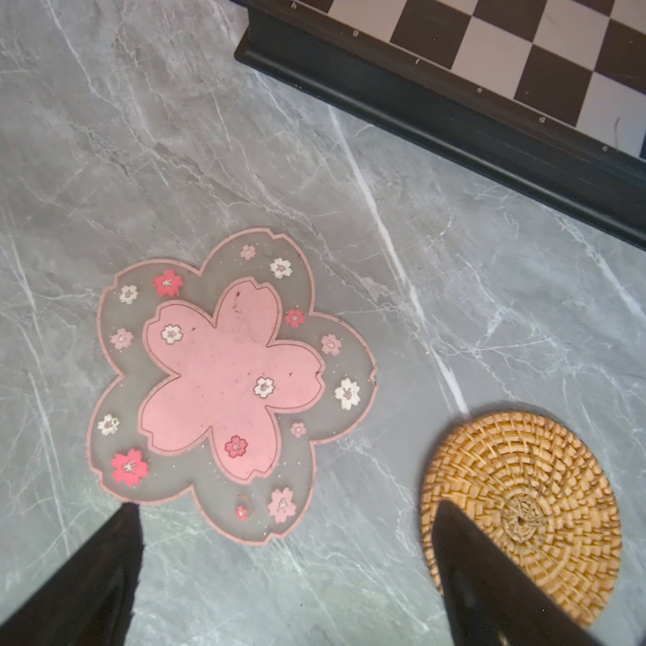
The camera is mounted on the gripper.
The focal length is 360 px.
Along the gripper's pointing direction, the round rattan coaster @ (511,465) lies ahead of the fingertips by 7.6 cm.
Counting only the direction the gripper points, the pink-blossom coaster @ (245,380) is ahead of the jaw tips by 9.9 cm.
